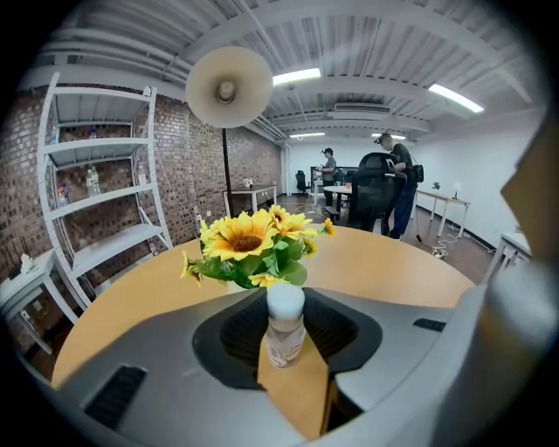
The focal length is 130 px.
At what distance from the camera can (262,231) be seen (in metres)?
0.166

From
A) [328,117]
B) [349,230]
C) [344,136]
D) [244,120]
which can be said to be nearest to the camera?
[244,120]

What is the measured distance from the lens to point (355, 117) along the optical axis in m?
2.743

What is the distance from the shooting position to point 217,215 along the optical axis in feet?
8.311

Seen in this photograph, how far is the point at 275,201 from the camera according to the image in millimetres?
3539

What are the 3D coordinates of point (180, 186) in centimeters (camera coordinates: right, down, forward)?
(-158.3, -52.0, 172.3)

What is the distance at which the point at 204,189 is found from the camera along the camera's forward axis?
2.191 metres

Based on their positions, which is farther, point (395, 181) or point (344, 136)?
point (344, 136)

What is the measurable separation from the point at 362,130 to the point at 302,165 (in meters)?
2.662

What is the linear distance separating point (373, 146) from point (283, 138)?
3.472 metres

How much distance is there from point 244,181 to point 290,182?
2.914m

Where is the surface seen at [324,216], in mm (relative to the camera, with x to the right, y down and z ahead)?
(1068, -91, 3214)

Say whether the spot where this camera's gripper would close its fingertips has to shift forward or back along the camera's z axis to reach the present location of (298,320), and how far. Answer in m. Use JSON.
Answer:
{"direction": "back", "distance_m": 0.019}

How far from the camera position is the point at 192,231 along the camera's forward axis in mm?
2001

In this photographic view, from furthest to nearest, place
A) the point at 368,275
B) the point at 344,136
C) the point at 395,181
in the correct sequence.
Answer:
the point at 344,136 > the point at 395,181 > the point at 368,275

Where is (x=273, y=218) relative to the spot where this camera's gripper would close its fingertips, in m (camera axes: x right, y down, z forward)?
(-0.018, -0.055, 0.055)

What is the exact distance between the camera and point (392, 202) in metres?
0.856

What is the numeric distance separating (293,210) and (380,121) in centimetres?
393.2

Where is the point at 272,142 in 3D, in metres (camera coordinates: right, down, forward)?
(-0.363, -3.115, 4.867)

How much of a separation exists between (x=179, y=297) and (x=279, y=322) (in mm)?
271

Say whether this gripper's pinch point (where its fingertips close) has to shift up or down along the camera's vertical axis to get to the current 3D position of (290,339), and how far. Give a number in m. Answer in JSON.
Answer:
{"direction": "down", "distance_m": 0.058}

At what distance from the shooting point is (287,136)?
4.737m

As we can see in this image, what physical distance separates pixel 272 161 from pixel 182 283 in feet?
17.268

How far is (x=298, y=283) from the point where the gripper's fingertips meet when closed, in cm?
5.2

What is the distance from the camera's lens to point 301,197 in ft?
17.543

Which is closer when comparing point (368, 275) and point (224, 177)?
point (368, 275)

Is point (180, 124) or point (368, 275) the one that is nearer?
point (368, 275)
